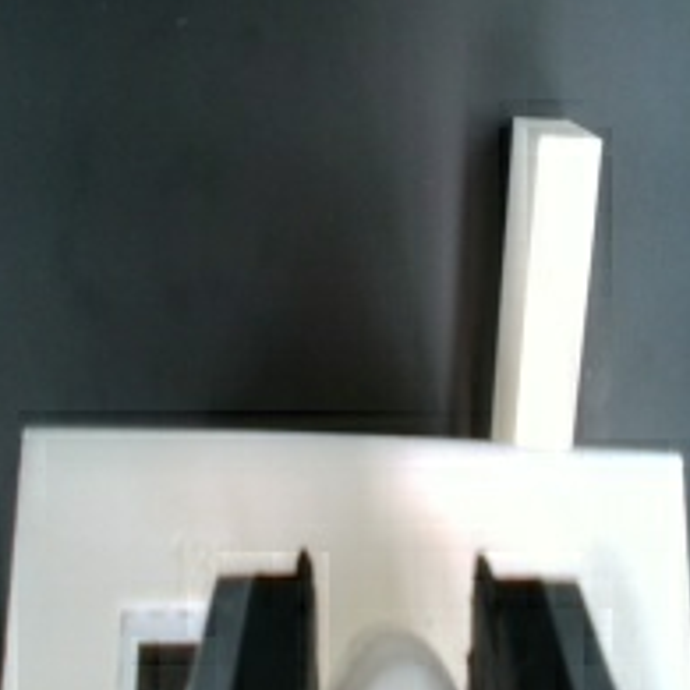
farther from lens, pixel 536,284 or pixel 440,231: Pixel 440,231
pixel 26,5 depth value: 20.1 centimetres
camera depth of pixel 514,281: 20.4 centimetres
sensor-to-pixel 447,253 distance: 21.9 centimetres
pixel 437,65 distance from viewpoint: 20.6 centimetres
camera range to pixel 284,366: 22.8 centimetres
